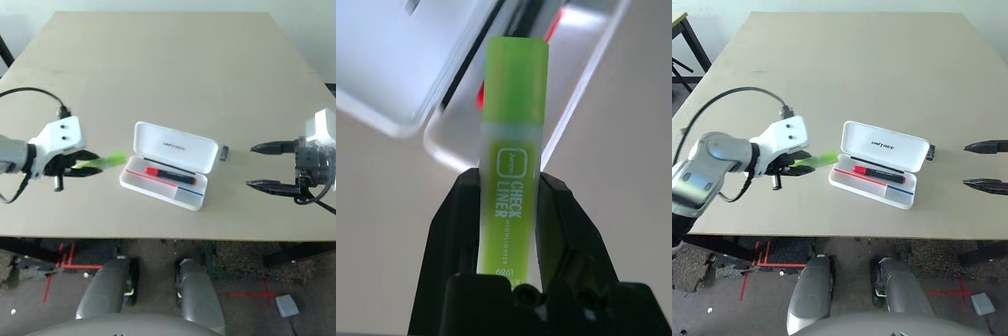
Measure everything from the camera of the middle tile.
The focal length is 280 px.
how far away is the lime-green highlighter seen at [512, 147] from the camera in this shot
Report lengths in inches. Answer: 4.2
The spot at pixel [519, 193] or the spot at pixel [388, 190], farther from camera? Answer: spot at pixel [388, 190]
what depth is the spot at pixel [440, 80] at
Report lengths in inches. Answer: 7.9
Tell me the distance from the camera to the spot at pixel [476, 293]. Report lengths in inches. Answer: 2.3
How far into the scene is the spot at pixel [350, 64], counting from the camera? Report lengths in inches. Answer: 6.1
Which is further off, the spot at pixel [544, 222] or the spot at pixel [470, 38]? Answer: spot at pixel [470, 38]
